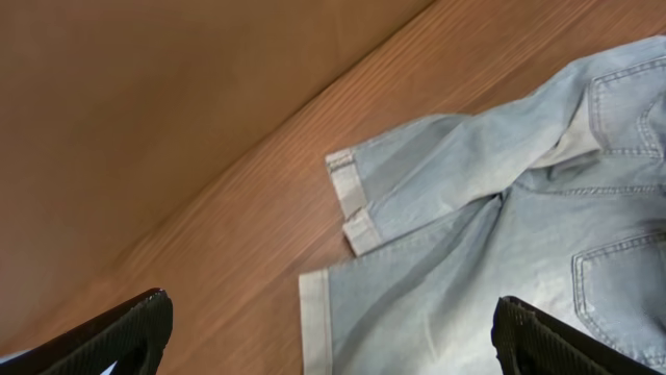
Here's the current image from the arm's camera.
Query: Looking at this image, is the gripper to the left of the denim @ x=503, y=202? Yes or no?
Result: Yes.
Query: Does the pocket @ x=618, y=270 show up to the left of the hand in the frame? Yes or no?
Result: No.
Query: Tell me whether the pocket @ x=618, y=270 needs to go down or up in the image to reach the denim @ x=503, y=202.
Result: Up.
